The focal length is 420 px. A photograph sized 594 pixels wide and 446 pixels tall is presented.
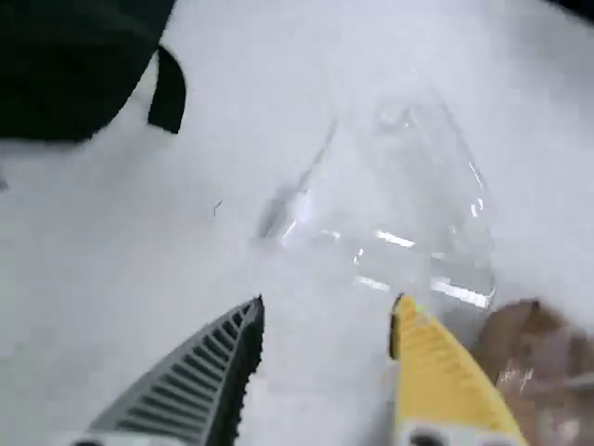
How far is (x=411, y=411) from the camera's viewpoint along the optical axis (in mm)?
82

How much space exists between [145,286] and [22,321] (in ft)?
0.237

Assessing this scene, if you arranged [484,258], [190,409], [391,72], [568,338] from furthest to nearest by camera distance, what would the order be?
[391,72] → [484,258] → [568,338] → [190,409]

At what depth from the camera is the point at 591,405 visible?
10.52 inches

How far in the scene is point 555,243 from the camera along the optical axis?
0.319 meters

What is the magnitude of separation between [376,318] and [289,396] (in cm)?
7.6

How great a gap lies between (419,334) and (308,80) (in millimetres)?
280

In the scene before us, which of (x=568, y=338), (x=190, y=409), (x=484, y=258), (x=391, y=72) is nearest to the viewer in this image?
(x=190, y=409)

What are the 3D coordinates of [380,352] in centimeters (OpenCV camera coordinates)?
(5.5, 8.5, 27.6)

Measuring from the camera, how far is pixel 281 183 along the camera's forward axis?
30.9cm

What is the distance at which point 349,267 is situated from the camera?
0.293 m

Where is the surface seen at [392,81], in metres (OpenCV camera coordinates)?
(0.079, -0.119, 0.351)

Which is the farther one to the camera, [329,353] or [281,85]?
[281,85]

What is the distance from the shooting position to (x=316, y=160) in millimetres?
319

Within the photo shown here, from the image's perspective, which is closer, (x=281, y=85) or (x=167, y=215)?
(x=167, y=215)

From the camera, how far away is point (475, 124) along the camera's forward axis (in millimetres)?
346

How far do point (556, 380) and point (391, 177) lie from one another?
0.564 ft

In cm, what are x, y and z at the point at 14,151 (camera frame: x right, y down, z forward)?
(-20.0, -5.0, 29.5)

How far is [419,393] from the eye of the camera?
8.7 cm

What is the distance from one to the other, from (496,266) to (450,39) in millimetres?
205

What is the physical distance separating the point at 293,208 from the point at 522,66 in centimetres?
24.9

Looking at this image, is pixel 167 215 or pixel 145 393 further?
pixel 167 215

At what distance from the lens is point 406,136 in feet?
1.099
